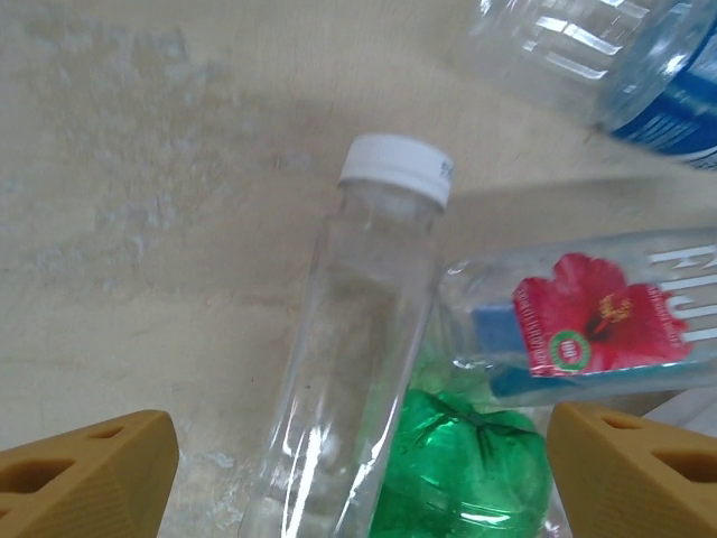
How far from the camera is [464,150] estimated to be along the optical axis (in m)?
0.197

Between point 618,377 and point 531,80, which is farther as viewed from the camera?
point 531,80

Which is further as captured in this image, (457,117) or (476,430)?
(457,117)

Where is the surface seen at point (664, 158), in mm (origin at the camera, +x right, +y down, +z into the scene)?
(129, -44, 179)

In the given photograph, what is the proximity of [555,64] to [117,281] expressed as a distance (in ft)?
0.728

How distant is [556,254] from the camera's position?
149mm

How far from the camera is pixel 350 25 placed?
0.198 m

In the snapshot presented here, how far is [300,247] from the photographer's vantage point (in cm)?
19.6

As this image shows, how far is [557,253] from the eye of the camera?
0.492ft

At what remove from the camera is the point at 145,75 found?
7.76 inches

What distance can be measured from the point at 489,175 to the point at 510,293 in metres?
0.070

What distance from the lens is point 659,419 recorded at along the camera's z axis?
19.3 centimetres

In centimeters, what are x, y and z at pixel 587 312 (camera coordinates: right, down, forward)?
(7.5, 1.5, 13.9)

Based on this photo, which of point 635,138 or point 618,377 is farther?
point 635,138

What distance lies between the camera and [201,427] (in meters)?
0.193

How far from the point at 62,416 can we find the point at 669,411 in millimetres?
272

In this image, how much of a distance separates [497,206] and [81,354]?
0.199 m

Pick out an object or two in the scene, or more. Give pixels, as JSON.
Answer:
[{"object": "white-capped clear bottle", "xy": [359, 336]}]
